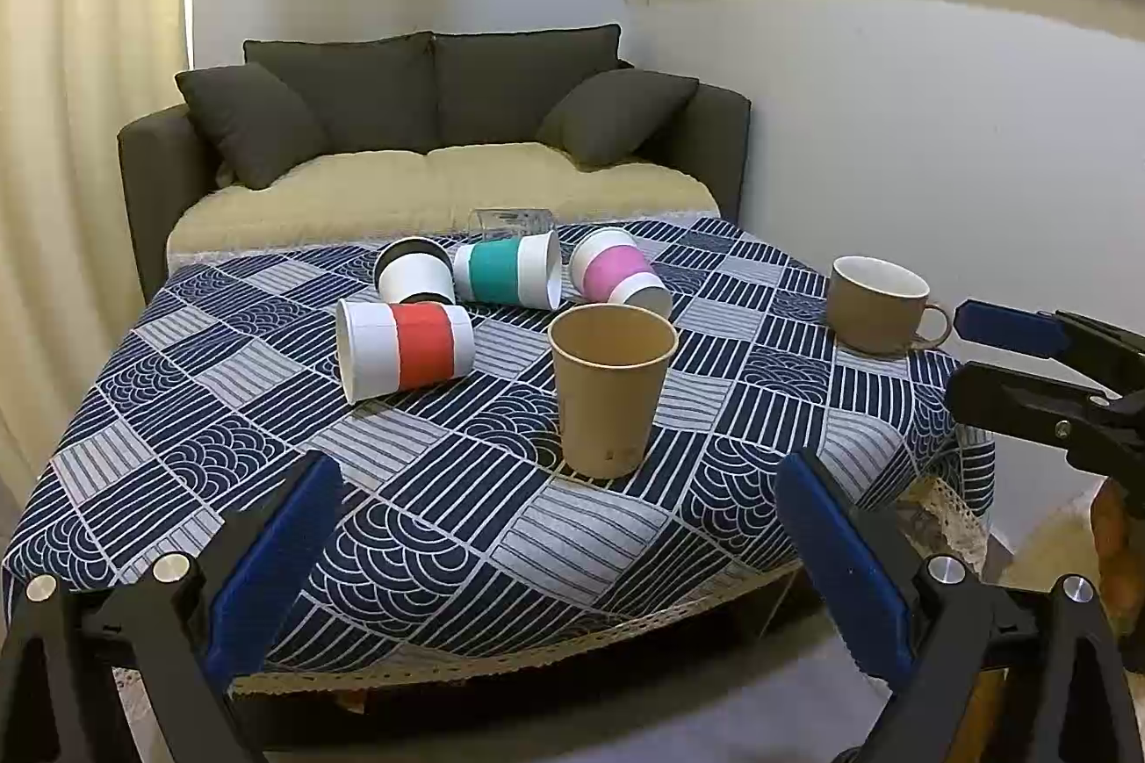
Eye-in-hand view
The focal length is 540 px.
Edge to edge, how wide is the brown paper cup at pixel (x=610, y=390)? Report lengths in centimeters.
roughly 5.7 cm
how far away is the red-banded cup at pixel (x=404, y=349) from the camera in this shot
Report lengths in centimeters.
Close to 35.2 cm.
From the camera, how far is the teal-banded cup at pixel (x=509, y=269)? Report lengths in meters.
Estimated at 0.481 m.
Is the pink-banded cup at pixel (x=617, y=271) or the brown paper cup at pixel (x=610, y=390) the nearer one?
It looks like the brown paper cup is nearer.
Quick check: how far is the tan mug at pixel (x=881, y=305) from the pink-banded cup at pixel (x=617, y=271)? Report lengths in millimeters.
Approximately 238 mm.
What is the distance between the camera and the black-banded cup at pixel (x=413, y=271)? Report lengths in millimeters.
Somewhere near 435 mm.
